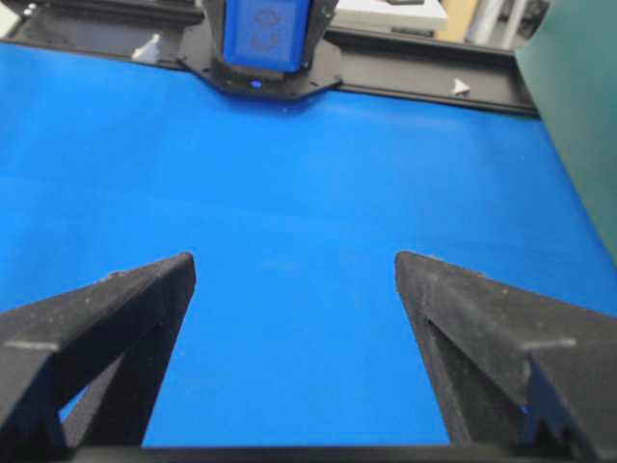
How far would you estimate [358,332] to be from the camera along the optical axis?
485mm

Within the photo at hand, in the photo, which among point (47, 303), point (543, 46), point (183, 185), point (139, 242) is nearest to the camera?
point (47, 303)

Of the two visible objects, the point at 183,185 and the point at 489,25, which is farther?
the point at 489,25

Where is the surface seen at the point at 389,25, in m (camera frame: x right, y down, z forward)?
(0.143, -0.357, 1.047)

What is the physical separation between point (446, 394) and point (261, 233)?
433 millimetres

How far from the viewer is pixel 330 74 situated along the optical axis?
74.8 cm

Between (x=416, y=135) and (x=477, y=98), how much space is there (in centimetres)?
12.0

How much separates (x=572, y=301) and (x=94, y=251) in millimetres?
408

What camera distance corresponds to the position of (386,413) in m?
0.435

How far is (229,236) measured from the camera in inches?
21.33

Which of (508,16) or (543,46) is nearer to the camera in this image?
(543,46)

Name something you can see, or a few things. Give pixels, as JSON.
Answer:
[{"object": "blue panel", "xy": [266, 39]}]

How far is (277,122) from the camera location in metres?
0.686

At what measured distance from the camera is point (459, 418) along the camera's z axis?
11.9 cm

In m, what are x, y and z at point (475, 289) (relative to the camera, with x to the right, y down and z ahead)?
(0.032, 0.009, 0.116)

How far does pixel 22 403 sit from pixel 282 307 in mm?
415

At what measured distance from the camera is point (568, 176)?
27.50 inches

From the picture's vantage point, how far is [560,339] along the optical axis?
89mm
